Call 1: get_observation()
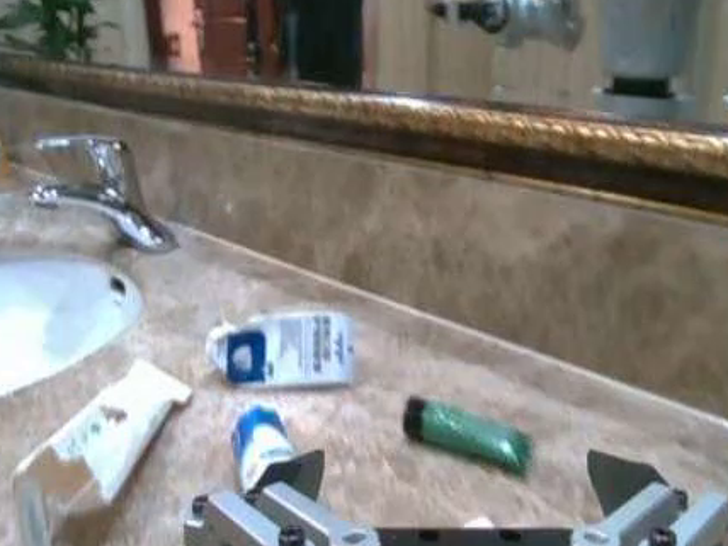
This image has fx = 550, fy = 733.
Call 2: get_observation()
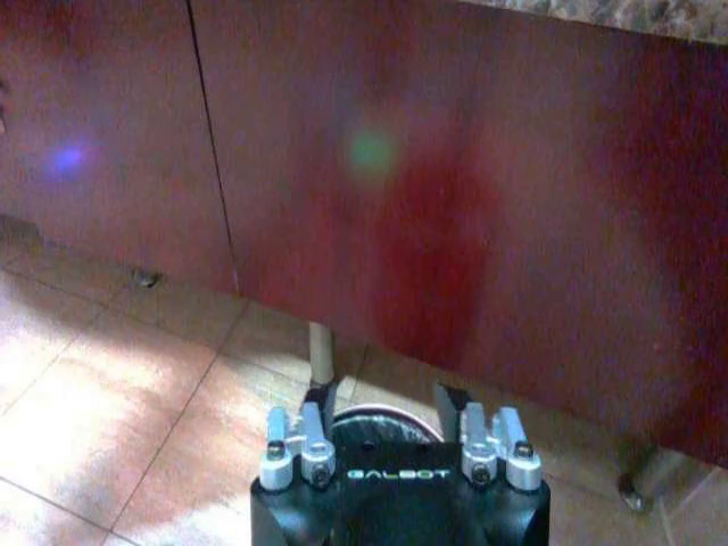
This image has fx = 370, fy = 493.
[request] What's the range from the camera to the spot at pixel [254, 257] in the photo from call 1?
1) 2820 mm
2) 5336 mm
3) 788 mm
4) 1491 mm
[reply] 3)
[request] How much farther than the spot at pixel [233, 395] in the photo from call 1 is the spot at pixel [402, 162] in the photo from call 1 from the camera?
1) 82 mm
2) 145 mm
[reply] 1)
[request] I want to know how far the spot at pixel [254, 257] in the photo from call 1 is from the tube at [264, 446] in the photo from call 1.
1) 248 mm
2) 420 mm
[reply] 2)
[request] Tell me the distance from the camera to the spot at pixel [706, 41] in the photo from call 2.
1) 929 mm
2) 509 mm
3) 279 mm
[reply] 3)
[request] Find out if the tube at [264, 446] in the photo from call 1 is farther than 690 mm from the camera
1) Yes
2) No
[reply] 2)
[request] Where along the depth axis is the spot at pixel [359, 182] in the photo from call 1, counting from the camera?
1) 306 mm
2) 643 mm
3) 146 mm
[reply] 2)
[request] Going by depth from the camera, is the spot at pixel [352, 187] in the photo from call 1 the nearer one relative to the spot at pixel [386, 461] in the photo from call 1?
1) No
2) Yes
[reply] 1)
